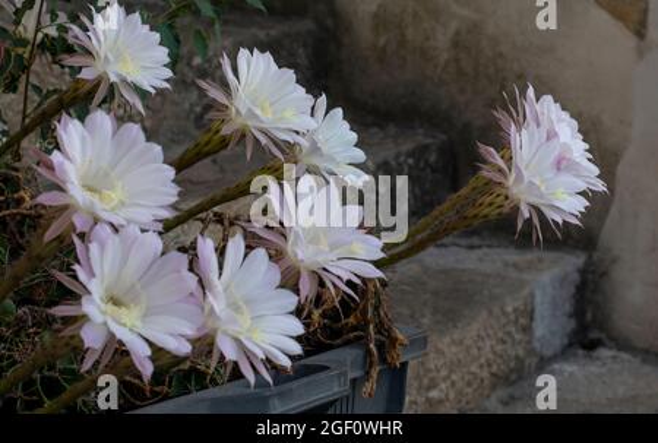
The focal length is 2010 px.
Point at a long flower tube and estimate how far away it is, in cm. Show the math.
Position in the image: (454, 218)
Edges: (376, 265), (503, 187)
Size in the image = sqrt((503 - 376)^2 + (265 - 187)^2) = 149 px
True size ≈ 15.8 cm
Distance = focal length * true size / size in the image = 2010 * 15.8 / 149 = 213.1 cm
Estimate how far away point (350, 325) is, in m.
2.271
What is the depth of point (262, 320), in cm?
176.2
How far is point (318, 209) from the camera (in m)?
1.846
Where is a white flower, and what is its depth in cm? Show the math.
Position in the image: (132, 297)
Edges: (89, 237), (176, 354)
Size in the image = sqrt((176 - 89)^2 + (354 - 237)^2) = 146 px
True size ≈ 12.2 cm
Distance = focal length * true size / size in the image = 2010 * 12.2 / 146 = 168.0 cm
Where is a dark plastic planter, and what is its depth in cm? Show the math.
Position in the image: (309, 386)
Edges: (133, 413), (426, 348)
Size in the image = sqrt((426 - 133)^2 + (413 - 348)^2) = 300 px
True size ≈ 32.0 cm
Distance = focal length * true size / size in the image = 2010 * 32.0 / 300 = 214.4 cm
